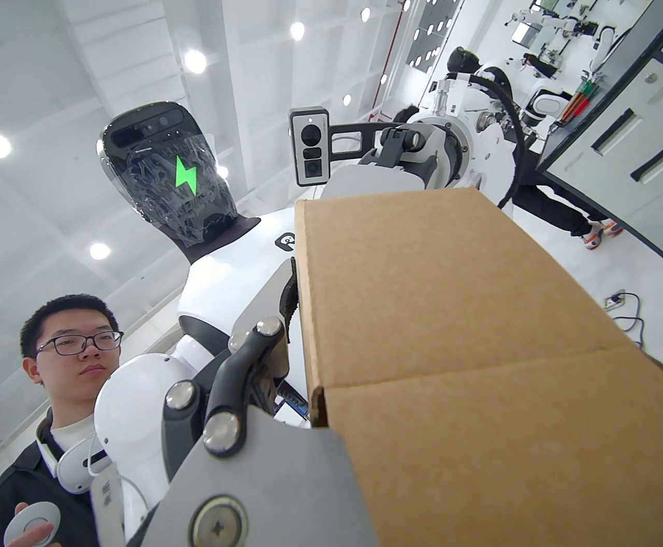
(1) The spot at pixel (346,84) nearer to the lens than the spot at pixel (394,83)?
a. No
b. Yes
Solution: b.
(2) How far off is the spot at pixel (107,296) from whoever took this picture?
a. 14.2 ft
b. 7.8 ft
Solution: a.
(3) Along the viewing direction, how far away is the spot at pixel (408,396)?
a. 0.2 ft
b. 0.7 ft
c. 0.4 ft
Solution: a.
